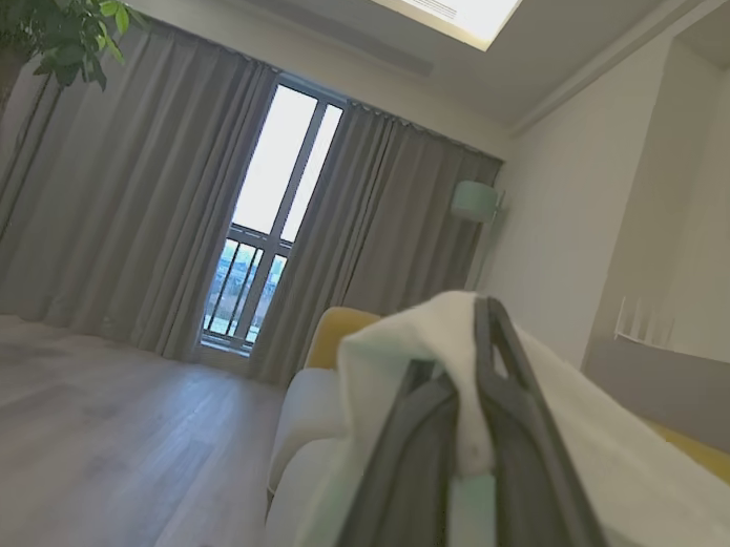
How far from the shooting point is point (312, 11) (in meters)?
3.29

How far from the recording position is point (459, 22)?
2.95 meters

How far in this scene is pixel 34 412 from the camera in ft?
6.71

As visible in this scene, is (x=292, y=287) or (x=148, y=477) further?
(x=292, y=287)

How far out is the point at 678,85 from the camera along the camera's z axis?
1876mm

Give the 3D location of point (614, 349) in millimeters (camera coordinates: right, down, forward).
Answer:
(867, 266, 1669)

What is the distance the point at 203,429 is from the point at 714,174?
2.35 meters

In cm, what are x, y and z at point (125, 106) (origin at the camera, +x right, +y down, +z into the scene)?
(-149.4, -106.3, 355.4)

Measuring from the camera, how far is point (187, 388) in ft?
9.52

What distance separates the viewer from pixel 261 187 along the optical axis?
379.1cm

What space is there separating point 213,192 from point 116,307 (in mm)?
928

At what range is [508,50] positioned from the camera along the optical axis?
2.86 metres

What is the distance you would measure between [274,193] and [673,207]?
2690mm

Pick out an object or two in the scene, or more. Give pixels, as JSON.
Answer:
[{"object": "garment", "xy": [632, 480]}]

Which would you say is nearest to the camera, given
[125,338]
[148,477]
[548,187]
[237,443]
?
[148,477]

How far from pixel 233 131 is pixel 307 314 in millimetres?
1310

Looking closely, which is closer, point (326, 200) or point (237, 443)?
point (237, 443)

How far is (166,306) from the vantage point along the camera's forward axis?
11.581 ft
